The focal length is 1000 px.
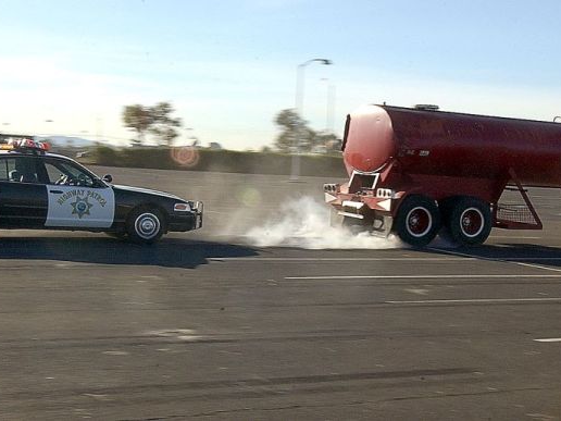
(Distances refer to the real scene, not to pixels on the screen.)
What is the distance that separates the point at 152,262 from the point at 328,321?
499cm

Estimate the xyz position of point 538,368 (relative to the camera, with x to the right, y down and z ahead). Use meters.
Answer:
(2.20, 1.35, 8.40)

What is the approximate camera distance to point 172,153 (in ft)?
213

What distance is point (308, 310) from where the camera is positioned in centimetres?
1108

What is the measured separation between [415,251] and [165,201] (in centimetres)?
484

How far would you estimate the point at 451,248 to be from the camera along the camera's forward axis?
19.7m

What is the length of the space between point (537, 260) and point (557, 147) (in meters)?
3.85

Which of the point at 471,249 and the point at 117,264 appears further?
the point at 471,249

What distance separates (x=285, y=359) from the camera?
8.38 m

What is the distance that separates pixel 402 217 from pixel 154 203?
16.8ft

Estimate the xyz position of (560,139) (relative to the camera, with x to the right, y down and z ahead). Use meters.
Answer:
(5.99, -1.51, 21.04)

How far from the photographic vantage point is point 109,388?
7.11 m

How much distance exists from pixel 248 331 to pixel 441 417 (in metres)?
3.28

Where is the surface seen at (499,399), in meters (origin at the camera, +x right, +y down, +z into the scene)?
(1.60, 1.38, 7.20)

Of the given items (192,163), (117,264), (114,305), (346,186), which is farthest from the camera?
(192,163)

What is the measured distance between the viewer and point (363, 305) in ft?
38.3

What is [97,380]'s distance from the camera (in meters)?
7.36

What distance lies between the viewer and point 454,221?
19.9 metres

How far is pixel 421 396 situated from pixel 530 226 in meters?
14.4

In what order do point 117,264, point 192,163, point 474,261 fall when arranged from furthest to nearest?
point 192,163, point 474,261, point 117,264

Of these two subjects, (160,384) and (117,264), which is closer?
(160,384)

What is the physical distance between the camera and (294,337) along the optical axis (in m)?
9.41

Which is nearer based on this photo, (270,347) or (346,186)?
(270,347)
